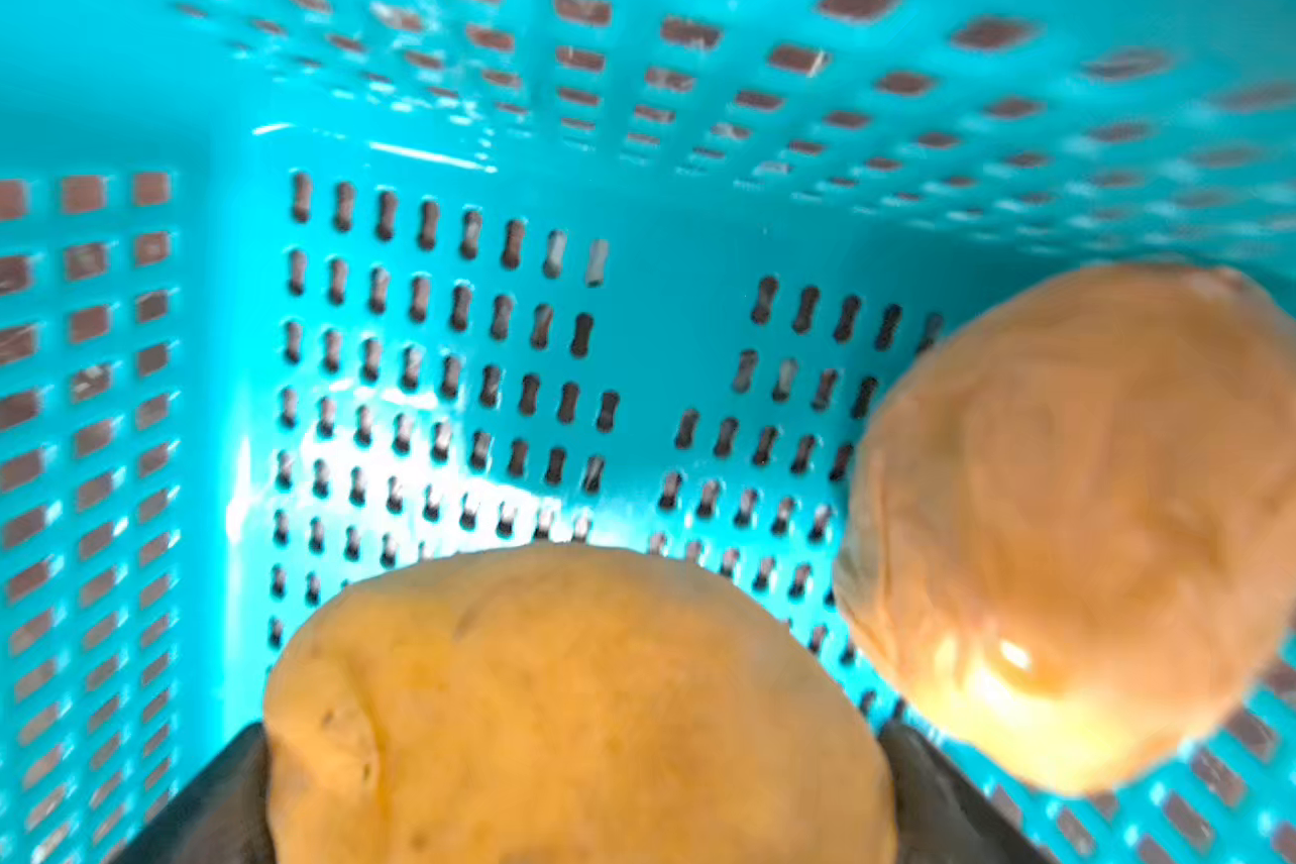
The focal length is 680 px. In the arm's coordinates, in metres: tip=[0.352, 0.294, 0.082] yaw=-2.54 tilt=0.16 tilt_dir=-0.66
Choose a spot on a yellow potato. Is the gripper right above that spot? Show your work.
Yellow potato: at (578, 774)
Going straight down, the gripper lands at: (592, 501)
Gap right in the picture: about 0.001 m
Gap up in the picture: about 0.017 m (measured parallel to the ground, though from here the point appears below the landing spot)
Picture right, in the arm's axes = (cos(yaw), sin(yaw)) = (cos(-2.54), sin(-2.54)) = (-0.824, -0.566)
Picture up, in the arm's axes = (-sin(yaw), cos(yaw)) = (0.566, -0.824)
Move = gap right * picture right + gap up * picture up = 0.001 * (-0.824, -0.566) + 0.017 * (0.566, -0.824) = (0.009, -0.015) m
Goal = tip + move = (0.352, 0.294) + (0.009, -0.015) = (0.361, 0.279) m
Distance to move = sqrt(0.009^2 + (-0.015)^2) = 0.017 m
Lined up (within 0.02 m)? 0.017 < 0.02, so yes
